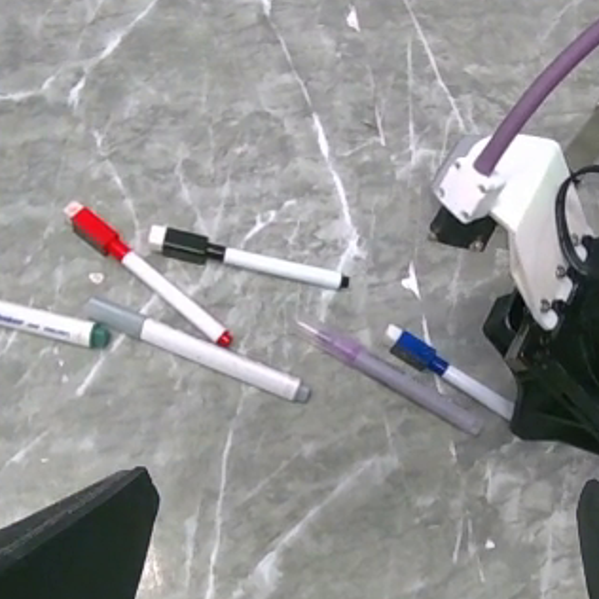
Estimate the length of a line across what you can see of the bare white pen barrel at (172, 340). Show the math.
True size ≈ 12.5 cm
Endpoints: (85, 304), (308, 396)
Size in pixels = √((308 − 85)² + (396 − 304)²) = 241 px
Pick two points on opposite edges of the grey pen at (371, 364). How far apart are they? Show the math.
True size ≈ 11.8 cm
Endpoints: (301, 322), (479, 429)
Size in pixels = √((479 − 301)² + (429 − 322)²) = 208 px
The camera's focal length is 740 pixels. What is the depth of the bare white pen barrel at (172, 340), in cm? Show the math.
Distance from the camera = focal length × true size ÷ size in pixels = 740 × 12.5 ÷ 241 = 38.4 cm
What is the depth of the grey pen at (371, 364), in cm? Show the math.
Distance from the camera = focal length × true size ÷ size in pixels = 740 × 11.8 ÷ 208 = 42.0 cm
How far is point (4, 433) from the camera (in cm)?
35.9
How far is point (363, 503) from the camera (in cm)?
39.6
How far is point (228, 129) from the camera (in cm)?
44.5
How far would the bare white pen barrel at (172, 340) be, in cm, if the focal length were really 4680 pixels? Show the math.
Distance from the camera = focal length × true size ÷ size in pixels = 4680 × 12.5 ÷ 241 = 242.7 cm
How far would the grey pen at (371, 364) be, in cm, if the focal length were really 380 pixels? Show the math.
Distance from the camera = focal length × true size ÷ size in pixels = 380 × 11.8 ÷ 208 = 21.6 cm
